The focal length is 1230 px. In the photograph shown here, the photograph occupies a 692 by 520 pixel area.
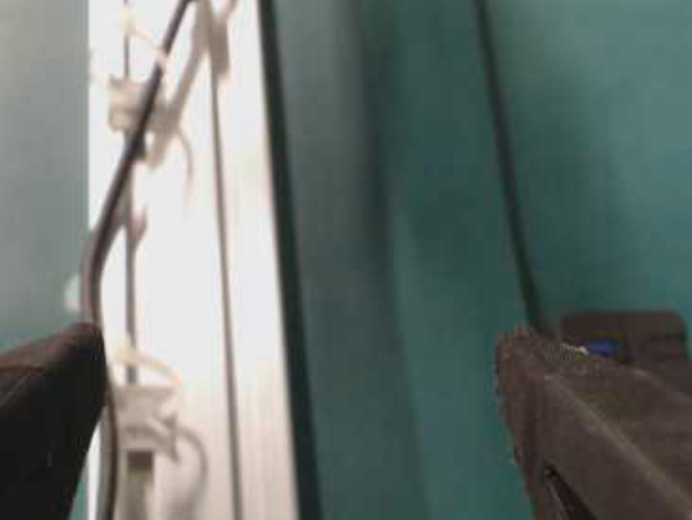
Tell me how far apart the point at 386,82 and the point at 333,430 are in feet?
0.474

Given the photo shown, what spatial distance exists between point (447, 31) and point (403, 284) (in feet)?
0.382

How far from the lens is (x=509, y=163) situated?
0.456m

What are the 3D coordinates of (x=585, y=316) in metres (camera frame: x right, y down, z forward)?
(0.079, 0.019, 0.408)

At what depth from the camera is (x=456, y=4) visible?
0.493 metres

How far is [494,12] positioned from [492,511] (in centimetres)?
20.8

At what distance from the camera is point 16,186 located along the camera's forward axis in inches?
17.13

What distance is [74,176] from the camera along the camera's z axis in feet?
1.437

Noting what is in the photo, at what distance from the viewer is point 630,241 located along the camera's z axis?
0.444 m

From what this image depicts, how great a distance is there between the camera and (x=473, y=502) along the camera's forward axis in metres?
0.386

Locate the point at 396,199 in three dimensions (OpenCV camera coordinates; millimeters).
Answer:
(18, -22, 444)

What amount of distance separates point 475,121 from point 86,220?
14.9 cm

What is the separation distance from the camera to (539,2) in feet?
1.633

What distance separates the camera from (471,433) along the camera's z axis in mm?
398

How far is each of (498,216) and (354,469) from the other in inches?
4.41

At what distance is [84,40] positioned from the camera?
46.9 cm

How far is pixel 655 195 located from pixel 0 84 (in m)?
0.245

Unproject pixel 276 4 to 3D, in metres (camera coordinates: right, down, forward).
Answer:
(-0.027, -0.099, 0.484)
